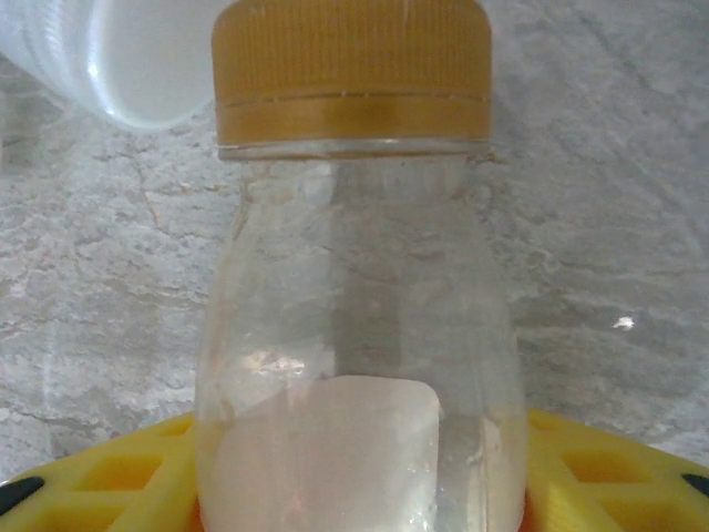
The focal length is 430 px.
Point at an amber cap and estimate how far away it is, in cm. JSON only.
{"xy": [352, 72], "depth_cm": 5.4}
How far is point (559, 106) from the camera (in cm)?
8.4
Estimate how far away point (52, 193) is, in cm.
11.3
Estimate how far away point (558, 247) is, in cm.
9.2
